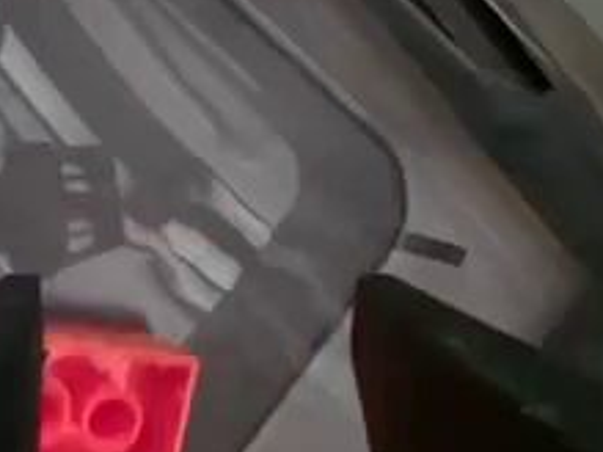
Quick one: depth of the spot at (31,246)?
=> 202 millimetres.
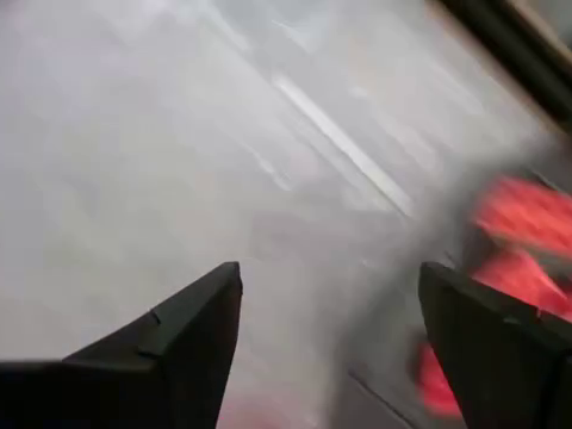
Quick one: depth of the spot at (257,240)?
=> 262 millimetres.
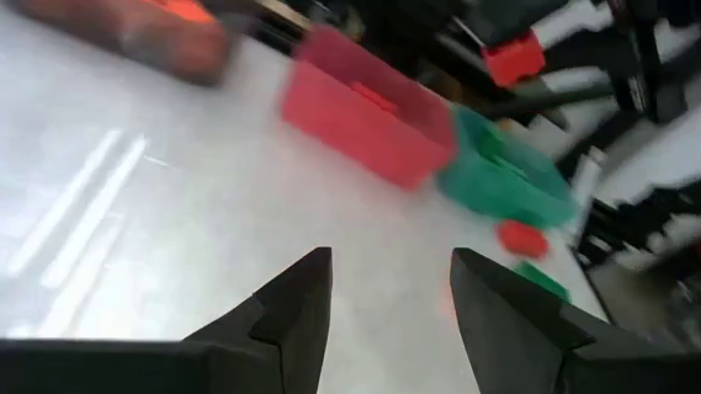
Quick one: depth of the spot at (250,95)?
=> 404 millimetres.
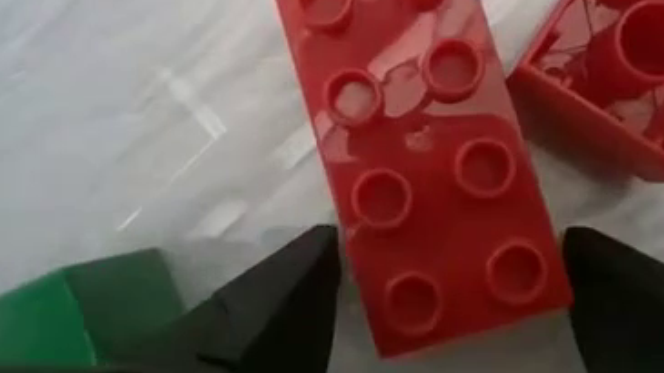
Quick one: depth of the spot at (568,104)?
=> 90 millimetres.
